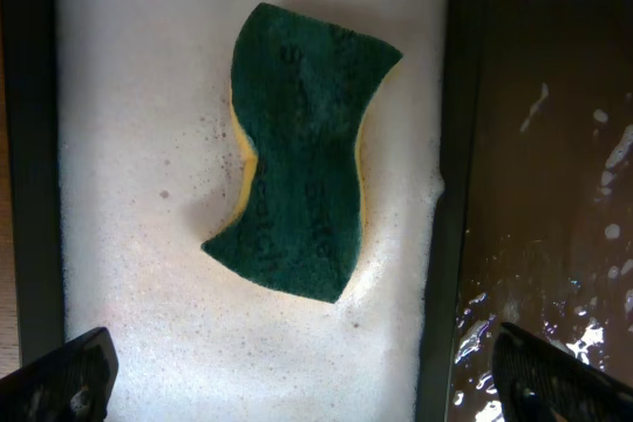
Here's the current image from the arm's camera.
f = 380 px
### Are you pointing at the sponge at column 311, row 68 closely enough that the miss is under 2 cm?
no

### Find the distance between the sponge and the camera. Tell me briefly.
Its depth is about 15.9 cm.

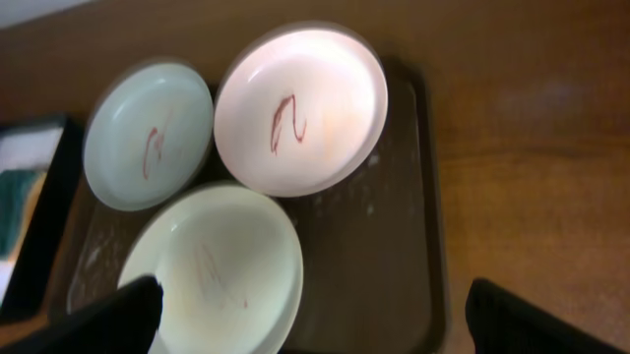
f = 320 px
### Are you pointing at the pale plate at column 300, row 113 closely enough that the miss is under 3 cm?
yes

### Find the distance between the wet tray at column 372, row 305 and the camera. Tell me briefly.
Its depth is about 26.4 cm.

